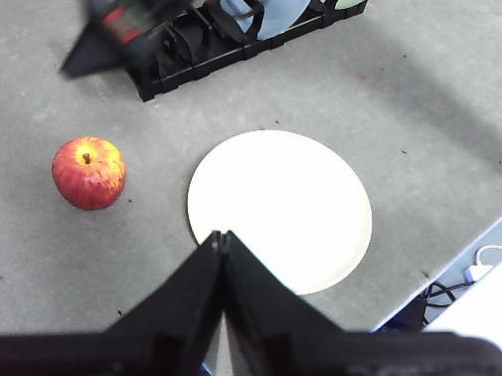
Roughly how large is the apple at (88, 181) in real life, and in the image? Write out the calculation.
Actual span ≈ 7.6 cm
Edges: (88, 136), (88, 209)
Apparent span = 209 − 136 = 73 px
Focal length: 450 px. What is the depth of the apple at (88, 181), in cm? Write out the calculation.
Distance = focal length × actual span / apparent span = 450 × 7.6 / 73 = 46.8 cm
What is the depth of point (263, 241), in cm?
48.4
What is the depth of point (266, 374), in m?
0.070
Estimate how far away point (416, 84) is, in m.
0.651
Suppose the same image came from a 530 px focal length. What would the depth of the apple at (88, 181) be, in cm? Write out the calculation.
Distance = focal length × actual span / apparent span = 530 × 7.6 / 73 = 55.2 cm
